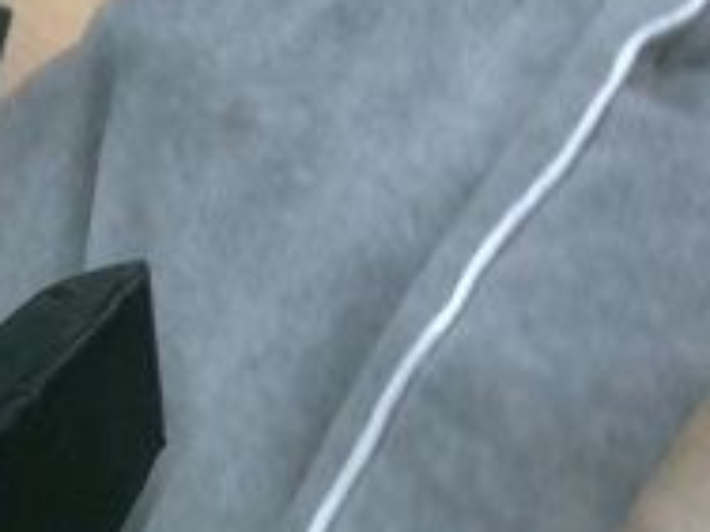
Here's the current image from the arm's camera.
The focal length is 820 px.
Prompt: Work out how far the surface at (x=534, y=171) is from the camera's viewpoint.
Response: 14.1cm.

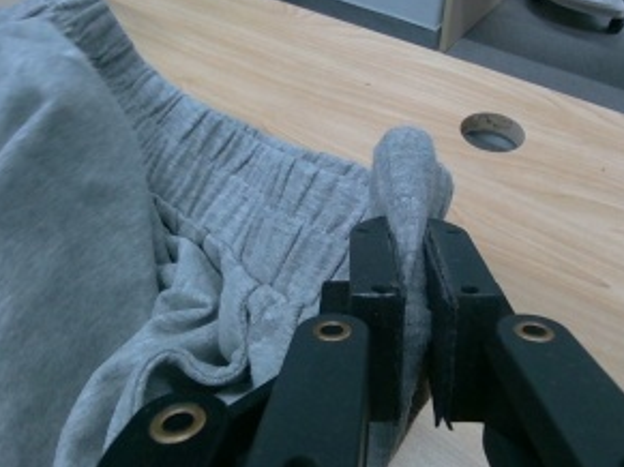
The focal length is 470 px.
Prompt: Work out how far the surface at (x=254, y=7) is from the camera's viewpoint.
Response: 50.4cm.

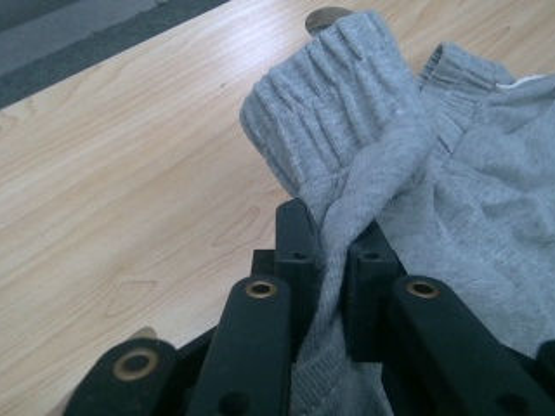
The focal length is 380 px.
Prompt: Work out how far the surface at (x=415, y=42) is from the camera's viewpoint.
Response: 30.9cm.

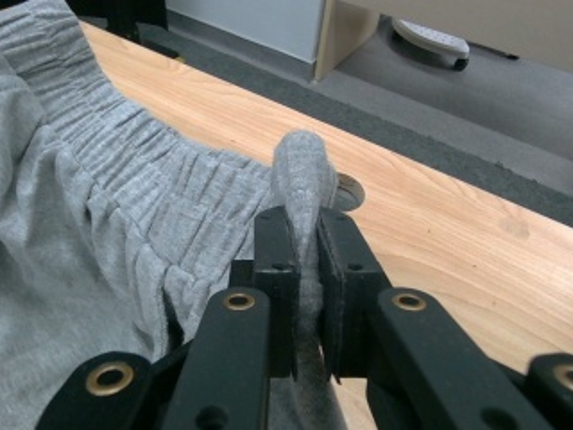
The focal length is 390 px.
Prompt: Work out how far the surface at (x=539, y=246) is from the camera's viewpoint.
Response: 33.5cm.

